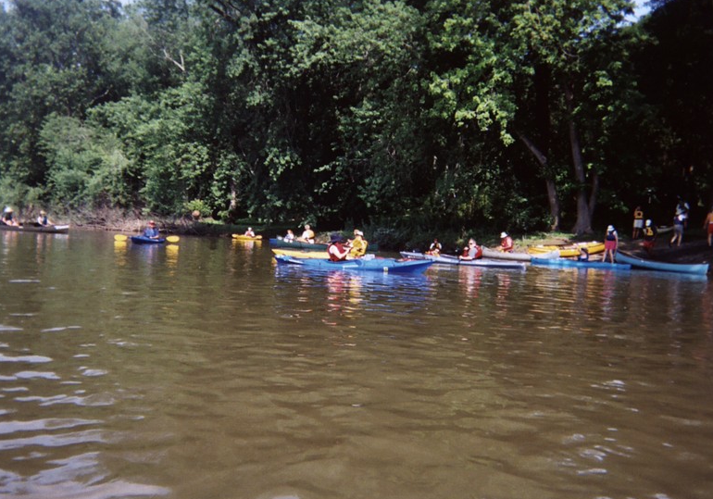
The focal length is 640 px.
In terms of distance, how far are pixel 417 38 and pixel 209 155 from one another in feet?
52.4

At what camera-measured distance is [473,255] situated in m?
24.6

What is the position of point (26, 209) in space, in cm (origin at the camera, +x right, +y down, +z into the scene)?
(-2828, -341, 5499)

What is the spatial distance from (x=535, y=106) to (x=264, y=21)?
1559 centimetres

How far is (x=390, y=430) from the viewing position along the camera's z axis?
5.64 m

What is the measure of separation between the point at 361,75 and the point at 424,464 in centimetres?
3183

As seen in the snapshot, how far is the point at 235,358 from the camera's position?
26.0 feet

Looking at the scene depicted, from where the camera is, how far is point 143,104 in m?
50.0

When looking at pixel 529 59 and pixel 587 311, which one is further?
pixel 529 59

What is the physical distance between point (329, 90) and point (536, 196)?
45.7 ft

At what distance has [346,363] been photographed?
7.90 m

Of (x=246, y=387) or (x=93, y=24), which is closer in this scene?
(x=246, y=387)

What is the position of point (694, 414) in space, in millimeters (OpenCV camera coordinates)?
(3311, 1617, 6365)

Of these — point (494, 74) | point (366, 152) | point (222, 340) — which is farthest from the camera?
point (366, 152)

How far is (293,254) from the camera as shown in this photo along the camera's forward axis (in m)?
22.7

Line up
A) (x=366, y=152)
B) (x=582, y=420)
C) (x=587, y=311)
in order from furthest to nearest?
(x=366, y=152) → (x=587, y=311) → (x=582, y=420)

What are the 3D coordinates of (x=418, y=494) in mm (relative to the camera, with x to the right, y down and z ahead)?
(419, 1672, 4407)

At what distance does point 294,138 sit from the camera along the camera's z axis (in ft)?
128

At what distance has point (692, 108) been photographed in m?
31.4

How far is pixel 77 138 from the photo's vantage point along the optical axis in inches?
2097

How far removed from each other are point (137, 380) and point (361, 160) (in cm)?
3031

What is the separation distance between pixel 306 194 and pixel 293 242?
6210 mm
